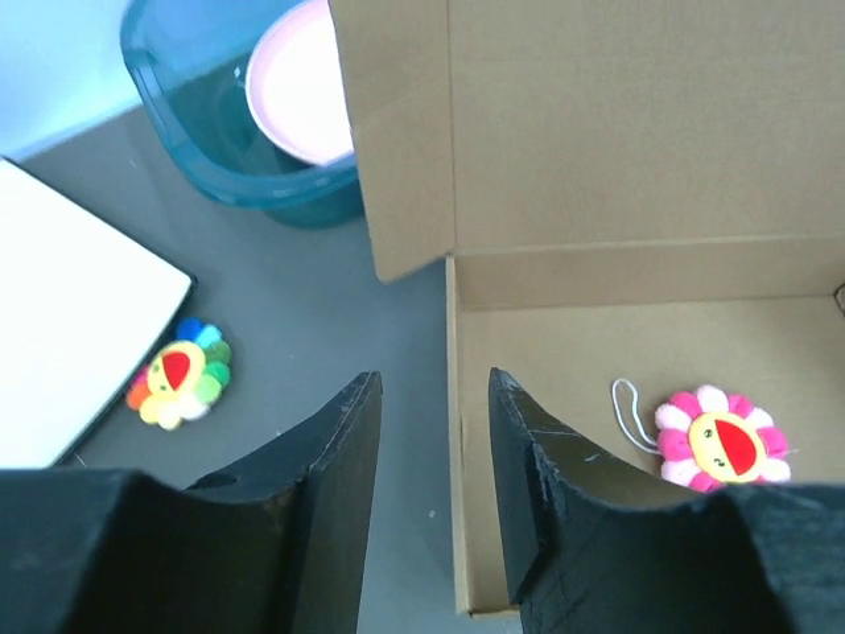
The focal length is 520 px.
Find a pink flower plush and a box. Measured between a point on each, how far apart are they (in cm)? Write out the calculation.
Pink flower plush: at (717, 441), depth: about 27.5 cm
Box: at (621, 168), depth: about 24.3 cm
Difference across the image: about 15.2 cm
Depth difference = 27.5 - 24.3 = 3.2 cm
Straight-line distance = sqrt(difference across the image^2 + depth difference^2) = sqrt(15.2^2 + 3.2^2) = 15.5 cm
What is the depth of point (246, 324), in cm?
35.3
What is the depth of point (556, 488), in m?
0.070
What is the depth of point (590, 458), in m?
0.084
